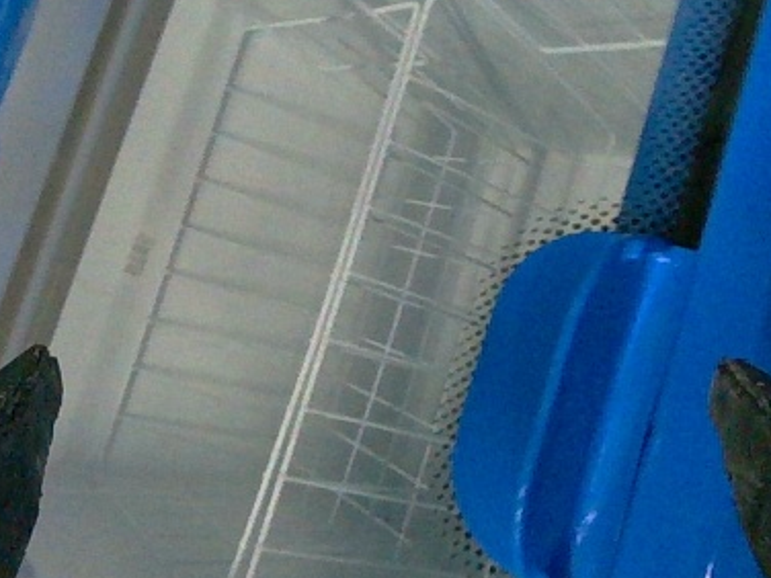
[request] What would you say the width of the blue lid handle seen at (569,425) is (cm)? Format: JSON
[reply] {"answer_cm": 3.6}
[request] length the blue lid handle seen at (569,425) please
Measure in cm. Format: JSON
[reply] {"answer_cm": 7.3}
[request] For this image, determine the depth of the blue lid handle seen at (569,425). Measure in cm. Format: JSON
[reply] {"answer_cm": 16.2}
